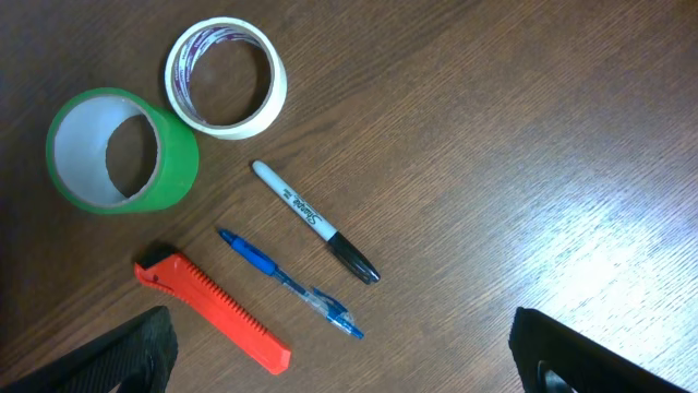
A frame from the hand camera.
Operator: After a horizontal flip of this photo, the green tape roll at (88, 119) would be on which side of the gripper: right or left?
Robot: Right
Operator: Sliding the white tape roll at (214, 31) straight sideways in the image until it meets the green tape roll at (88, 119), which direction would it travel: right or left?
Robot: Left
